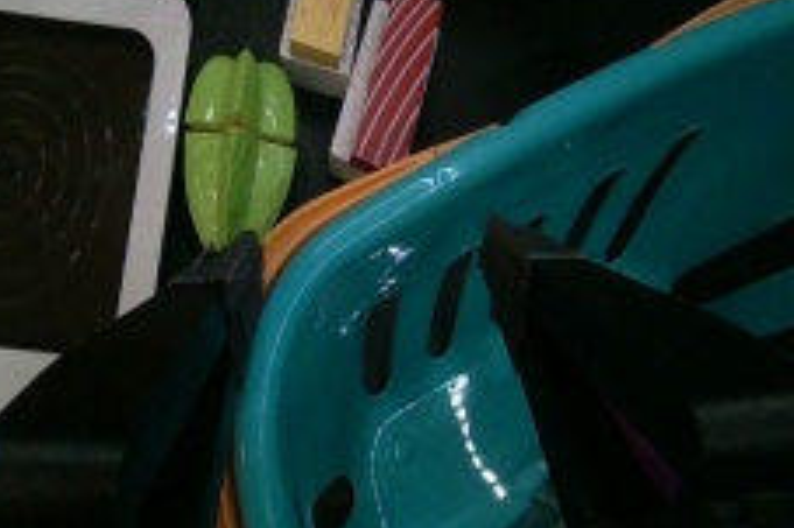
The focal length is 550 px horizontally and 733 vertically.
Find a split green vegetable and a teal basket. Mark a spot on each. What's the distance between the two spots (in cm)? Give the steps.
Split green vegetable: pixel (239, 145), depth: about 28.6 cm
Teal basket: pixel (459, 438), depth: about 28.3 cm
Offset across the image: about 16.1 cm
Depth offset = 28.6 - 28.3 = 0.3 cm
Total distance = sqrt(offset across the image^2 + depth offset^2) = sqrt(16.1^2 + 0.3^2) = 16.1 cm
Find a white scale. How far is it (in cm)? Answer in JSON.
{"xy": [33, 173], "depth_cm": 28.2}
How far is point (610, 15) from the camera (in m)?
0.386
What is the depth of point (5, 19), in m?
0.301
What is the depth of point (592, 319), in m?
0.094
